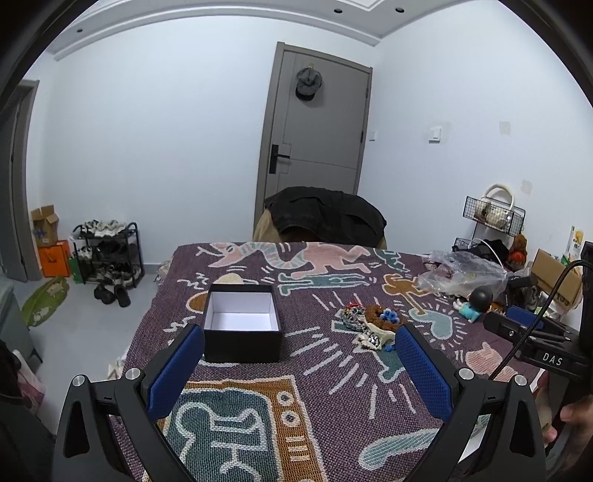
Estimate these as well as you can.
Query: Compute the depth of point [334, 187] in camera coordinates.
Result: It's roughly 1.898m from the lens.
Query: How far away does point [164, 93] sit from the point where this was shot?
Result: Somewhere near 1.184m.
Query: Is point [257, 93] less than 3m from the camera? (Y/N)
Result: Y
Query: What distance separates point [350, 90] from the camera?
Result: Somewhere near 1.545m.
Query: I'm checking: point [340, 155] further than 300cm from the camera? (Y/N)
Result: N
